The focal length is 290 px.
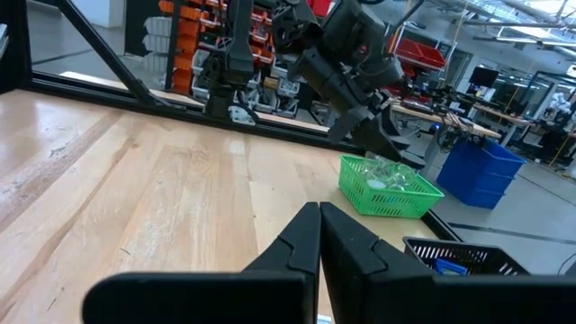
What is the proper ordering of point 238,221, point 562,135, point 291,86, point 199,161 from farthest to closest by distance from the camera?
point 562,135
point 291,86
point 199,161
point 238,221

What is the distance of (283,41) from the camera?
17.61 inches

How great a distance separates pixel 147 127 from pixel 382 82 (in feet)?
1.37

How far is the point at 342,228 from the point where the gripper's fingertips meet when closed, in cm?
2.8

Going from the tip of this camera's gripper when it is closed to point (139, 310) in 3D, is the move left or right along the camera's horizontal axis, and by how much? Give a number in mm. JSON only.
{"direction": "left", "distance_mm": 29}

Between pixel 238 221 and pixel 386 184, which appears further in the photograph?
pixel 386 184

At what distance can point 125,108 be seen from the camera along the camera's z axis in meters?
0.58

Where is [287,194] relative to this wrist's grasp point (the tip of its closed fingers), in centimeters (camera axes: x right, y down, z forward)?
(-1.3, 3.1, 35.2)

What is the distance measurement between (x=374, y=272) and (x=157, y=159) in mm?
448

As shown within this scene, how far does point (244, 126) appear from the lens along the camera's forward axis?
0.65 meters

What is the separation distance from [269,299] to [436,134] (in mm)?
3101

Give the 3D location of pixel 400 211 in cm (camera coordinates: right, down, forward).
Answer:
(18.4, 8.1, 48.2)

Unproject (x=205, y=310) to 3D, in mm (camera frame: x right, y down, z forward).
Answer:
(-10, 18, 36)

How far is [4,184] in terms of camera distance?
313 mm

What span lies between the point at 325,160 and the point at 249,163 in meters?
0.19

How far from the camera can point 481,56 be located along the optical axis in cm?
464.0

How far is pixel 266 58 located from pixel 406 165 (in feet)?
6.21

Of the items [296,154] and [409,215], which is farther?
[296,154]

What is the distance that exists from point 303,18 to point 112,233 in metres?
0.38

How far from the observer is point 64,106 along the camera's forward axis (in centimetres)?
52.4

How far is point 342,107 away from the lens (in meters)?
0.43

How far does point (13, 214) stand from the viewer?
0.923 ft

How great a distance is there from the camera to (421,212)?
493mm

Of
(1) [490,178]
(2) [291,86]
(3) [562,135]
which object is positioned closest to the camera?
(2) [291,86]

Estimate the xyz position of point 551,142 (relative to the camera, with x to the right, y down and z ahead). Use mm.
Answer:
(4429, -350, 4876)

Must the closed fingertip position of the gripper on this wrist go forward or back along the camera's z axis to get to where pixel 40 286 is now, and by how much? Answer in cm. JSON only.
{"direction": "forward", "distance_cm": 11.8}

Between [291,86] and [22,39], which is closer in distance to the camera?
[22,39]
